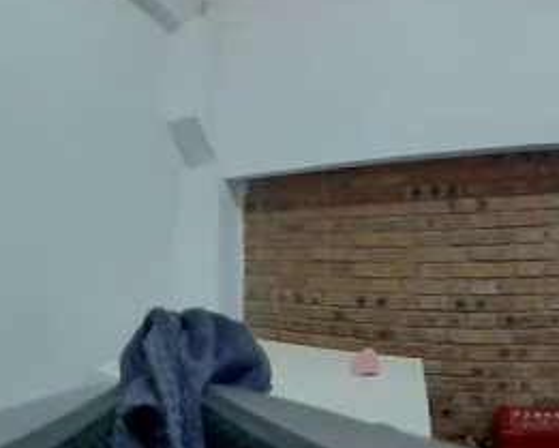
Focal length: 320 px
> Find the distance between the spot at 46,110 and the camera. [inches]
28.2
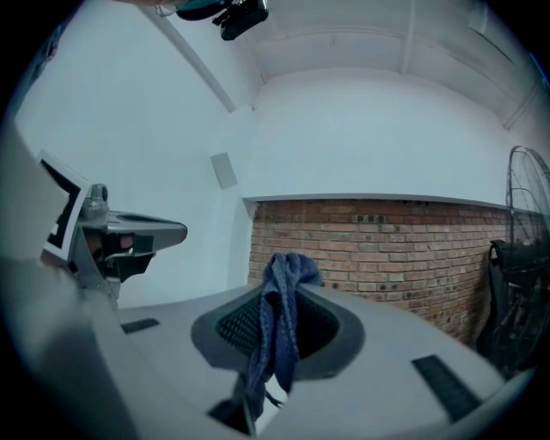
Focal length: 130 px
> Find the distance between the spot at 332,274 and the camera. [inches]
28.0
